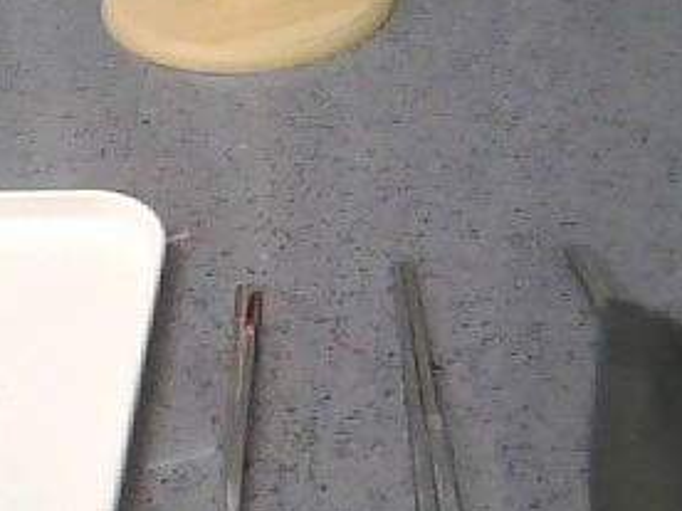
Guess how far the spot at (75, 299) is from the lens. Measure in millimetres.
436 mm
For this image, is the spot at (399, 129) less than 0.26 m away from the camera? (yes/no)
no
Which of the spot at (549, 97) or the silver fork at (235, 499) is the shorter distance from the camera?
the silver fork at (235, 499)
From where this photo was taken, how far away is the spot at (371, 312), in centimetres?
43.3 cm
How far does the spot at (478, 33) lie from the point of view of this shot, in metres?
0.576 m
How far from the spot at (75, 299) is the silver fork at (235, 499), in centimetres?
10.6 cm
